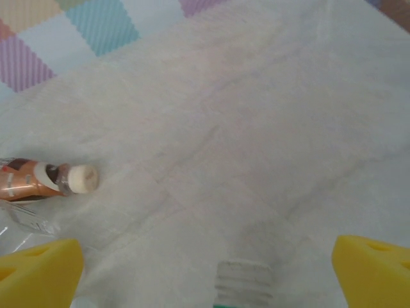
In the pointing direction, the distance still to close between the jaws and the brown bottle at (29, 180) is 16.3 cm.
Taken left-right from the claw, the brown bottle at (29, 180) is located 19.1 cm left.
